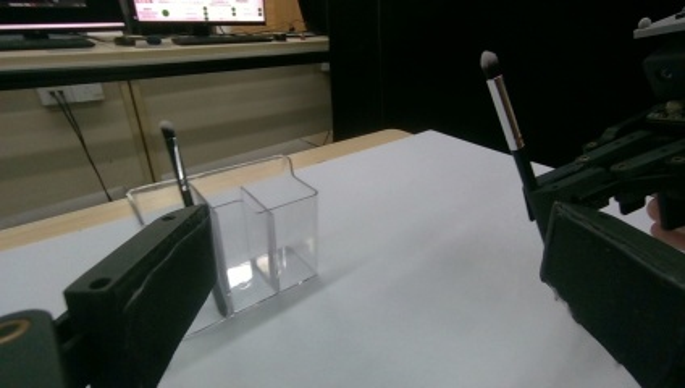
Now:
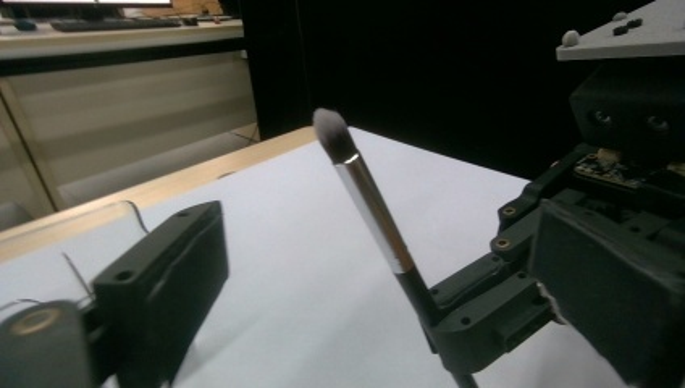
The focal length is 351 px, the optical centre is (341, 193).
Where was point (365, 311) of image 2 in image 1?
[445, 264]
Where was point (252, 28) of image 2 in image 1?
[337, 42]
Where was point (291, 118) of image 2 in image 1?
[363, 125]
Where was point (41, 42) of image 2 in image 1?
[164, 53]
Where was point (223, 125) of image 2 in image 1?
[299, 131]
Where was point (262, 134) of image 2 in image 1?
[335, 137]
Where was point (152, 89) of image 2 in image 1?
[243, 95]
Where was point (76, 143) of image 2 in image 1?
[179, 138]
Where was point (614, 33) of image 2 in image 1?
moved
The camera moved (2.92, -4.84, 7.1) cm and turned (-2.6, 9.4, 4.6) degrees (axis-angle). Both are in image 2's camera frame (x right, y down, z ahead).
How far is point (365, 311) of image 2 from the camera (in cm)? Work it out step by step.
Match in image 1: (445, 264)
Lens distortion: small
Corrected for the turn = (445, 264) rotated by (2.6, -9.4, -4.6) degrees = (389, 239)
Shift in y = 239 - 311 = -72 px
Pixels from centre = 239 - 193 = 46 px
Depth = (focal length * move down - pixels from centre * move ahead) / shift = (351 * (-4.84) - 46 * 7.1) / (-72) = (-1698.84 - 326.6) / (-72) = -2025.44 / (-72) = 28.1 cm
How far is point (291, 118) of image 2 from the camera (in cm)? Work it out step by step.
Match in image 1: (363, 125)
Lens distortion: small
Corrected for the turn = (363, 125) rotated by (2.6, -9.4, -4.6) degrees = (299, 109)
Shift in y = 109 - 118 = -9 px, too small to triangulate
Depth ≈ 153.7 cm
